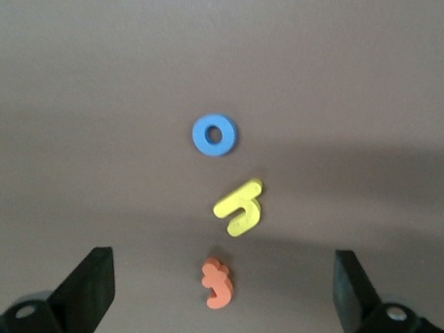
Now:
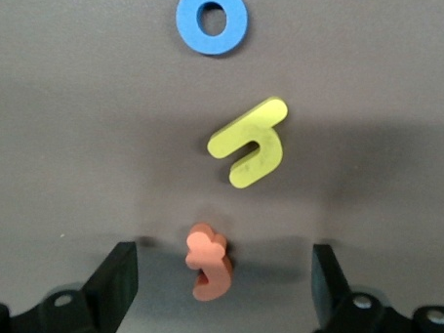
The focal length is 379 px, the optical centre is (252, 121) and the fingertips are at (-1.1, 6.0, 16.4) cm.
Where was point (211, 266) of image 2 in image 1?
[218, 285]
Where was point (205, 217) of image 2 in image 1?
[215, 253]
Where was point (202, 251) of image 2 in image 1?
[212, 276]
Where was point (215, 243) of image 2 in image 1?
[220, 271]
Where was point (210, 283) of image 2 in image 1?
[218, 297]
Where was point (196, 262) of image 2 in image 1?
[208, 283]
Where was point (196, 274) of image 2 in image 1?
[209, 291]
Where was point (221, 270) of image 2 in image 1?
[224, 288]
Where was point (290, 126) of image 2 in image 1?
[266, 196]
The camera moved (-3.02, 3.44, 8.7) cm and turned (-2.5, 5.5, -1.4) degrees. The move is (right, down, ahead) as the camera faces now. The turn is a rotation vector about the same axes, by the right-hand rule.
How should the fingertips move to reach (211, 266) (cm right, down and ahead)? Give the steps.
Match in image 1: (218, 285)
Lens distortion: small
Without the rotation = (218, 285) rotated by (2.5, -5.5, 1.4) degrees = (178, 266)
Parallax in x = 178 - 211 = -33 px
Pixels from centre = 178 - 252 = -74 px
Depth = (focal length * move right - pixels from centre * move ahead) / parallax = (379 * (-3.02) - (-74) * 8.7) / (-33) = (-1144.58 - (-643.8)) / (-33) = -500.78 / (-33) = 15.2 cm
Right of the camera = (x - centre x) * depth / focal length = (211 - 252) * 15.2 / 379 = -1.6 cm
Down from the camera = (y - centre y) * depth / focal length = (266 - 121) * 15.2 / 379 = 5.8 cm
From the fingertips = (right, down, depth) - fingertips = (-1.6, 5.8, 15.2) - (-1.1, 6.0, 16.4) = (-0.5, -0.2, -1.2) cm
Between the fingers? yes
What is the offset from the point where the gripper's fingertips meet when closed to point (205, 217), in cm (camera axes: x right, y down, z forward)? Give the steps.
Match in image 1: (215, 253)
Lens distortion: small
Without the rotation = (215, 253) rotated by (2.5, -5.5, 1.4) degrees = (176, 235)
Parallax in x = 176 - 205 = -29 px
Pixels from centre = 176 - 252 = -76 px
Depth = (focal length * move right - pixels from centre * move ahead) / parallax = (379 * (-3.02) - (-76) * 8.7) / (-29) = (-1144.58 - (-661.2)) / (-29) = -483.38 / (-29) = 16.7 cm
Right of the camera = (x - centre x) * depth / focal length = (205 - 252) * 16.7 / 379 = -2.1 cm
Down from the camera = (y - centre y) * depth / focal length = (217 - 121) * 16.7 / 379 = 4.2 cm
From the fingertips = (right, down, depth) - fingertips = (-2.1, 4.2, 16.7) - (-1.1, 6.0, 16.4) = (-1.0, -1.8, 0.3) cm
Between the fingers? maybe
